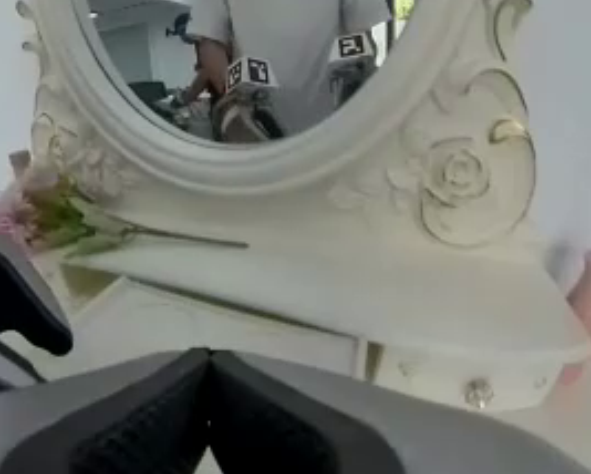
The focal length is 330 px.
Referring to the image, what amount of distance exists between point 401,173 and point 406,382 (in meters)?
0.194

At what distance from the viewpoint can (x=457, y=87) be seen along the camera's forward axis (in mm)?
284

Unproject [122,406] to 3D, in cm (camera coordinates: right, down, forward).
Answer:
(-3.7, 4.0, 6.6)

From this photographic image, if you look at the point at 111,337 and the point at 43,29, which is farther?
the point at 43,29

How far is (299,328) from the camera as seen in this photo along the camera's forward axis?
0.943ft

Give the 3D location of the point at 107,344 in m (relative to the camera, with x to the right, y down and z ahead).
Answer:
(-0.152, 0.095, 0.247)

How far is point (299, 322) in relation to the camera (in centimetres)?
29.1

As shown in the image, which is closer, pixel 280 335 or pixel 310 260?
pixel 280 335

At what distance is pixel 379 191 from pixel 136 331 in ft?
0.889

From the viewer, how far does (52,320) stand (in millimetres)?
178

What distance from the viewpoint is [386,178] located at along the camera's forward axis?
342 mm

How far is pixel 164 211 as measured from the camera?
41.1 centimetres

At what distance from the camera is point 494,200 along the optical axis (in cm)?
32.0

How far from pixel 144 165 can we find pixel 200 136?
80mm

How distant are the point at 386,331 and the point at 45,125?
0.515m

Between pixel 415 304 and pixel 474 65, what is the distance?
21.8 cm

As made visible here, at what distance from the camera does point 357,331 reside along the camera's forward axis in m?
0.279

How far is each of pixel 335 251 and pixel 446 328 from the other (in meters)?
0.139

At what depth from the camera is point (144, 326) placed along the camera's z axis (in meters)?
0.272

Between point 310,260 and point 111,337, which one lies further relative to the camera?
point 310,260

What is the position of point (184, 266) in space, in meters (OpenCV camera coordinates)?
(-0.113, 0.033, 0.335)
